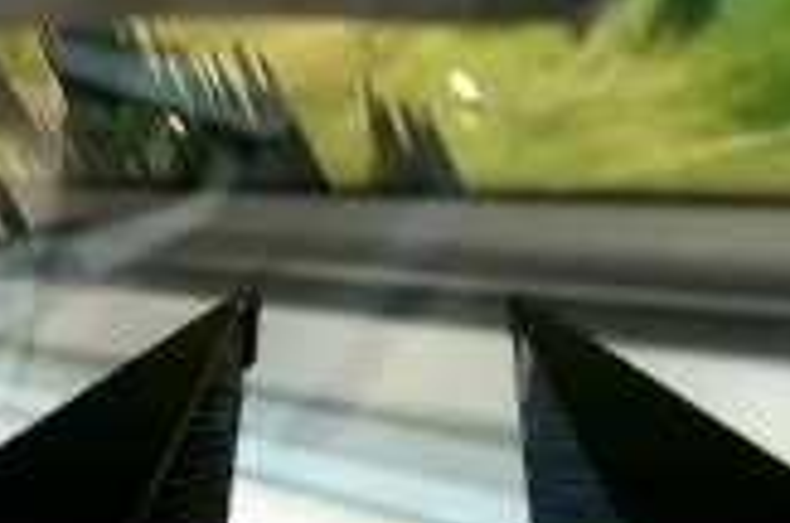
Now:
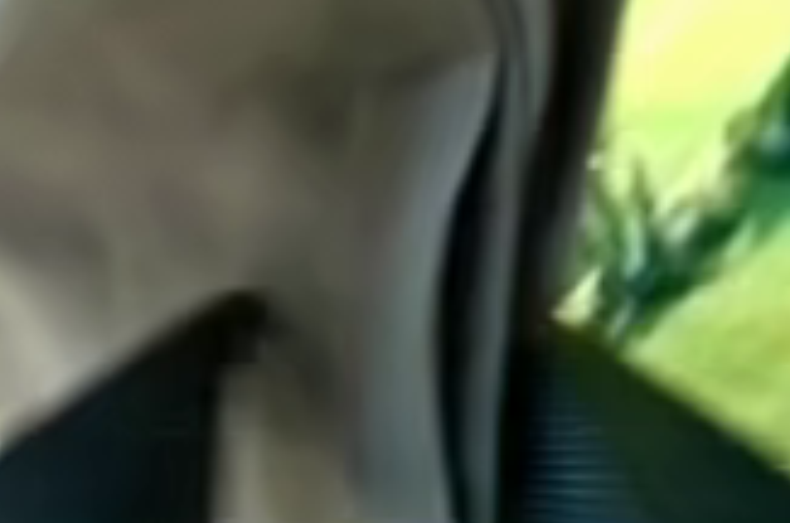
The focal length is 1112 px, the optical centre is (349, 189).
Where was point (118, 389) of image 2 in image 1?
on the gripper
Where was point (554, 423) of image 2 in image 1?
on the gripper
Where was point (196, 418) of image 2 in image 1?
on the gripper
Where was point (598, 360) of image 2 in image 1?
on the gripper
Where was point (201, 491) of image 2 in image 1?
on the gripper
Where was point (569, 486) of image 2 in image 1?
on the gripper
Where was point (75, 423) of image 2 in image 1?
on the gripper
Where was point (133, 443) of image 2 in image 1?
on the gripper
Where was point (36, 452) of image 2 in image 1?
on the gripper
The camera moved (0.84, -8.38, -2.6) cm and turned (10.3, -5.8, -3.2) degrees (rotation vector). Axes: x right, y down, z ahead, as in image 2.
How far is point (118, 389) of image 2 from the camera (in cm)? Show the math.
Match in image 1: it moves with the camera, so can't triangulate
Depth by eye ≈ 12.8 cm
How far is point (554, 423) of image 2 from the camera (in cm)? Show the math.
Match in image 1: it moves with the camera, so can't triangulate
Depth by eye ≈ 12.9 cm
